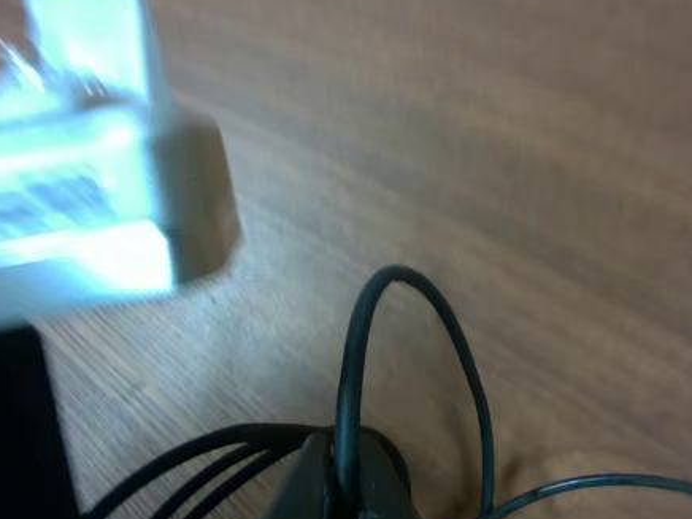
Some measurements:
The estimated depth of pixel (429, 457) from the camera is 185 millimetres.
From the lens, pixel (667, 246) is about 212 millimetres away.
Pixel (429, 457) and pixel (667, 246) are 132 millimetres apart.
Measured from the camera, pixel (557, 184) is 236 millimetres away.
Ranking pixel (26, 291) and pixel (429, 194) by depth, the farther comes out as pixel (429, 194).
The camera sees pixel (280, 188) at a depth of 260 millimetres.
